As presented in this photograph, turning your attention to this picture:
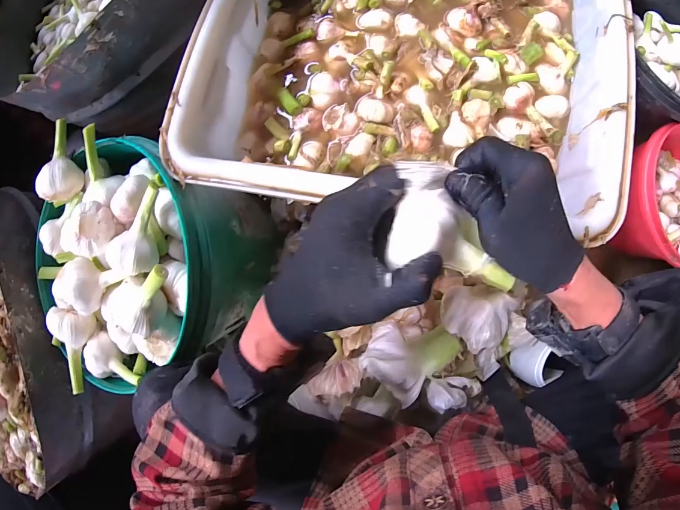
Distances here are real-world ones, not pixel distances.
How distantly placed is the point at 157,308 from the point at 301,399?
228mm

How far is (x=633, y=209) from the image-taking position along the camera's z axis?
435 millimetres

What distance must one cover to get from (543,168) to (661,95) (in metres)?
0.36

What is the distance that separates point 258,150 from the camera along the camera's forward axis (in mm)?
468

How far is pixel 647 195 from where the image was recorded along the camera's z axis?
1.289ft

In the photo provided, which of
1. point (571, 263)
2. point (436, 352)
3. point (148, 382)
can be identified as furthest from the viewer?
point (436, 352)

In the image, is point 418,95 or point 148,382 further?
point 418,95

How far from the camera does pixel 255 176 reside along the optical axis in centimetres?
34.4

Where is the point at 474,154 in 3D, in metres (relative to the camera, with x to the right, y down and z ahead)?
(0.091, -0.070, 0.236)

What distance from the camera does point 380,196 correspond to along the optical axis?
223 mm

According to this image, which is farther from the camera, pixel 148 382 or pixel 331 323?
pixel 148 382

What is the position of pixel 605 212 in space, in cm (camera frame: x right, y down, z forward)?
(25.2, -4.1, 28.7)

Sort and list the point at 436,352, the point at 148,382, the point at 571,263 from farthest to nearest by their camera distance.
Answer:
the point at 436,352 → the point at 148,382 → the point at 571,263

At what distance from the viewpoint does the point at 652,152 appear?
38.2 cm

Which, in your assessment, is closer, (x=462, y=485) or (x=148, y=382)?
(x=462, y=485)

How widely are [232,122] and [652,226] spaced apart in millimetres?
617

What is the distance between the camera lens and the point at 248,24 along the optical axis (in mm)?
414

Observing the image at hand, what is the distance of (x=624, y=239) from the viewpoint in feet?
1.60

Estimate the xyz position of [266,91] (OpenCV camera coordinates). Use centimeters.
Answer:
(-11.0, -22.2, 46.9)

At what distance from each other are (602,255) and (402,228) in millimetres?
571

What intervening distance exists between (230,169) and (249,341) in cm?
19.0

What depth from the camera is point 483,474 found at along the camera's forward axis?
0.697 feet

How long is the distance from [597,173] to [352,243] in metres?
0.28
